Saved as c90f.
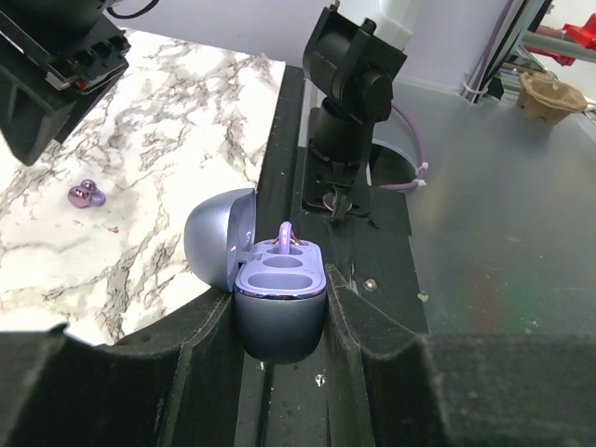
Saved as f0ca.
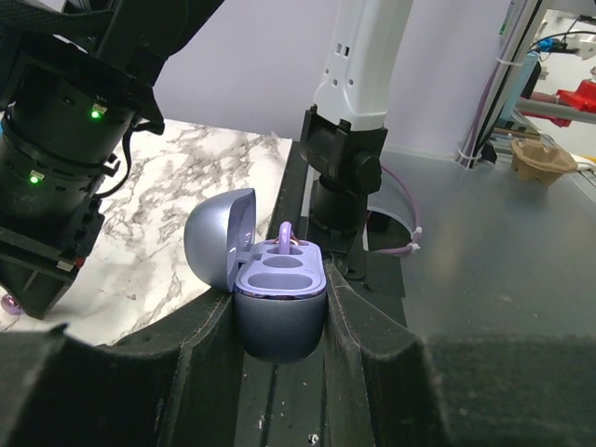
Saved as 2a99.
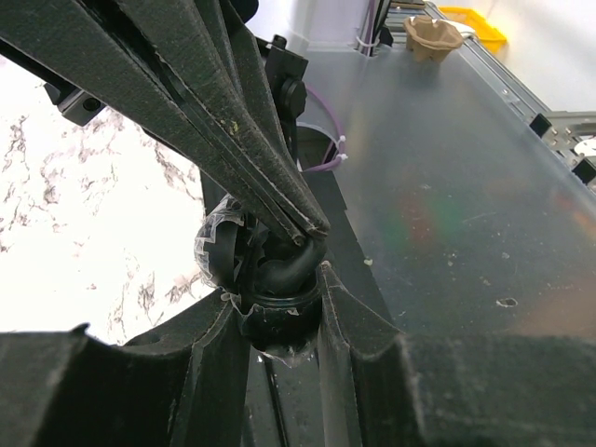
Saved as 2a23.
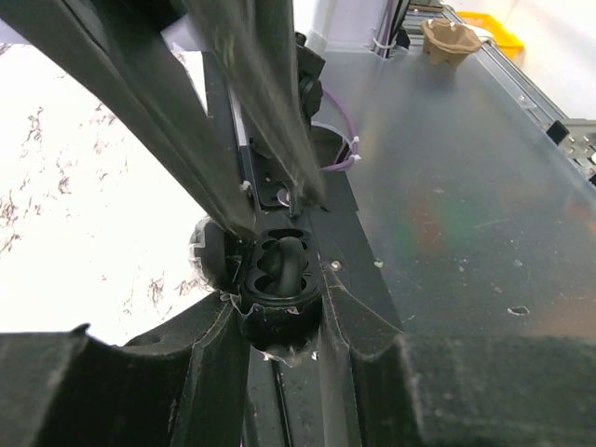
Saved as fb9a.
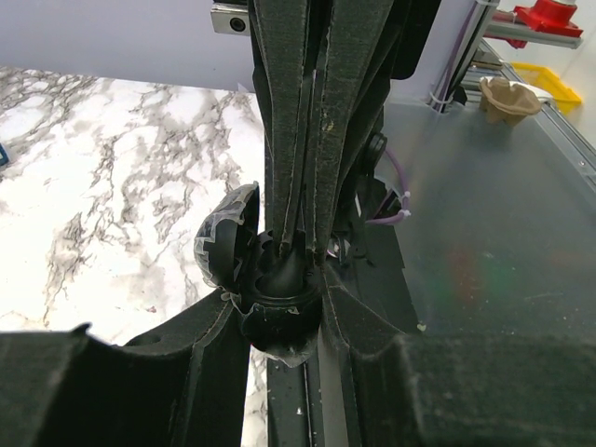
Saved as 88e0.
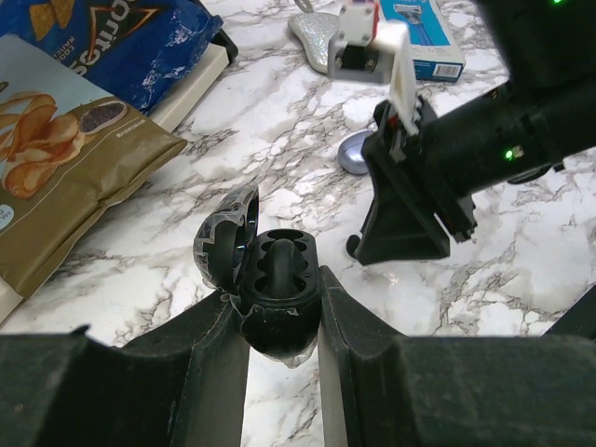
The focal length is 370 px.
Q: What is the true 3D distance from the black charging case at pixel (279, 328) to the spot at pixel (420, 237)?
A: 19.0 centimeters
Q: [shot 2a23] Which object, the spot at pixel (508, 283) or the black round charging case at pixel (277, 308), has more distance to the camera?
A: the spot at pixel (508, 283)
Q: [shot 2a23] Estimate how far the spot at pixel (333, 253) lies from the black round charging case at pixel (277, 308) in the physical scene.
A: 29.3 centimeters
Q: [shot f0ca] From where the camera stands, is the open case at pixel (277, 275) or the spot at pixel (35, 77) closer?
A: the open case at pixel (277, 275)
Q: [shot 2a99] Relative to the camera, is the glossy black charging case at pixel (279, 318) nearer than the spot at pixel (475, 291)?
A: yes
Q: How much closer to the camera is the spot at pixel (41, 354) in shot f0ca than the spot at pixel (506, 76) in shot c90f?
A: 67.4 centimeters
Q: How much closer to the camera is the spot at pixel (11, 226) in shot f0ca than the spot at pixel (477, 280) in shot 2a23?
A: 16.5 centimeters
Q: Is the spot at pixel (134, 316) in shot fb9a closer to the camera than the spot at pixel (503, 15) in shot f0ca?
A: yes
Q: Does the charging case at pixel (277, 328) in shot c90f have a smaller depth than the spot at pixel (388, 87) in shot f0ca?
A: yes
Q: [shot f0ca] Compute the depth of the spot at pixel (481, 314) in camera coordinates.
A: 38.5 centimeters
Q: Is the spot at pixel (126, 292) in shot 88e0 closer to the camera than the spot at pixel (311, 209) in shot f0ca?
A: yes
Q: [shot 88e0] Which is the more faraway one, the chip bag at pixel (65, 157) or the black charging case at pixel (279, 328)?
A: the chip bag
